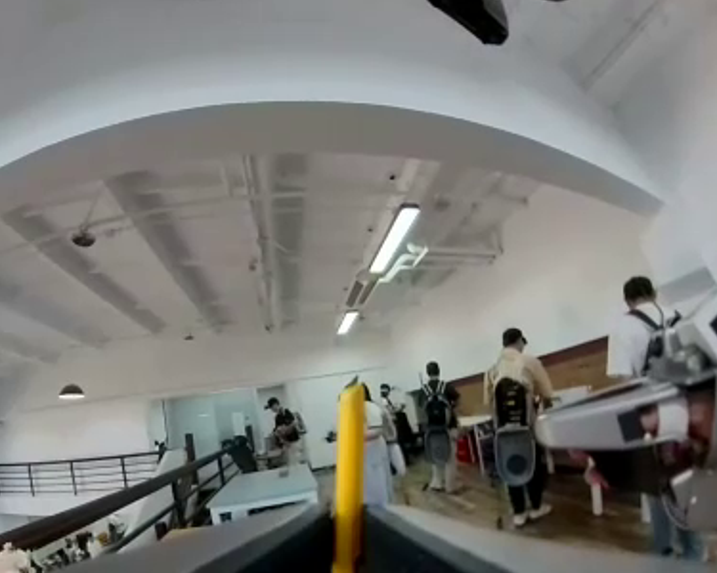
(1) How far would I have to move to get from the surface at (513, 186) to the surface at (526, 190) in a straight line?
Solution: The distance is about 0.20 meters.
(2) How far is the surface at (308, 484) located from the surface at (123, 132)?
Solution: Somewhere around 2.32 meters.
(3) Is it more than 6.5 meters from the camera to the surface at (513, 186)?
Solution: No
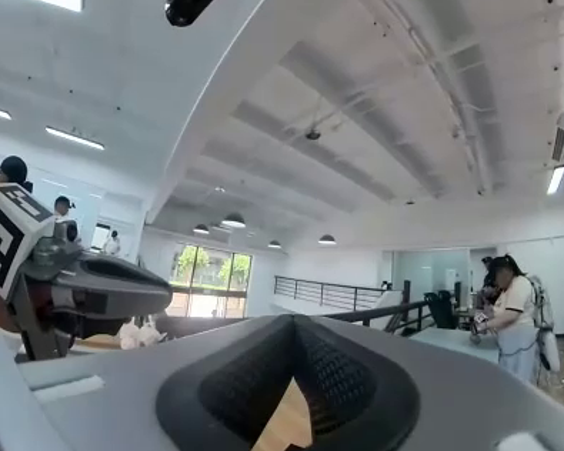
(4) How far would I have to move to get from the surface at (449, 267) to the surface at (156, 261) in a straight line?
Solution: The distance is about 9.12 meters.
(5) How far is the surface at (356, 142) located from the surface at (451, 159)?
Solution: Somewhere around 1.99 meters.
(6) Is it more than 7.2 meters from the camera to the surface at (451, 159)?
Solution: No
